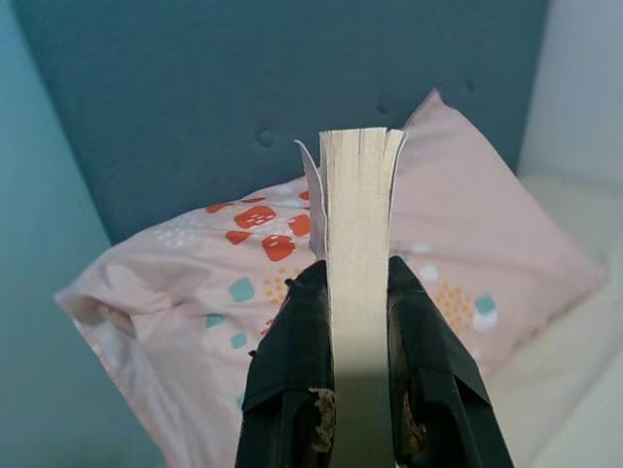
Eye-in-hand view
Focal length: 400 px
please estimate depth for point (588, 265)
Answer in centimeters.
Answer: Its depth is about 55.4 cm.
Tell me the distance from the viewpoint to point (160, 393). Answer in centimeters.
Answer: It's about 48.2 cm away.
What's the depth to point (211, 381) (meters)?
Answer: About 0.378 m from the camera.
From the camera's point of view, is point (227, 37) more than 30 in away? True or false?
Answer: false
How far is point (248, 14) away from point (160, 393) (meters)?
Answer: Best guess: 0.469 m.
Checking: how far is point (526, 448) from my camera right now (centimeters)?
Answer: 40.3 cm from the camera.
